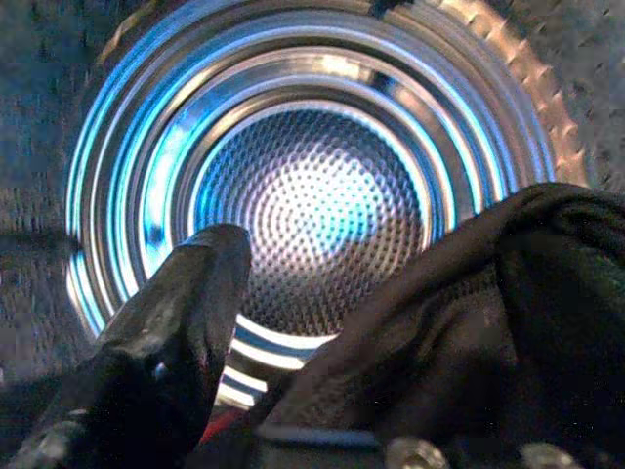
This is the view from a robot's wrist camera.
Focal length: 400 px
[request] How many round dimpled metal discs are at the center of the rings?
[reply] One.
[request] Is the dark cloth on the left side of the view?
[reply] No, it's on the right.
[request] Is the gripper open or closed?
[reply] It looks open.
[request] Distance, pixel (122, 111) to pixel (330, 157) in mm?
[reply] 250
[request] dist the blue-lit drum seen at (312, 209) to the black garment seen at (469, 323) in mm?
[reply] 411
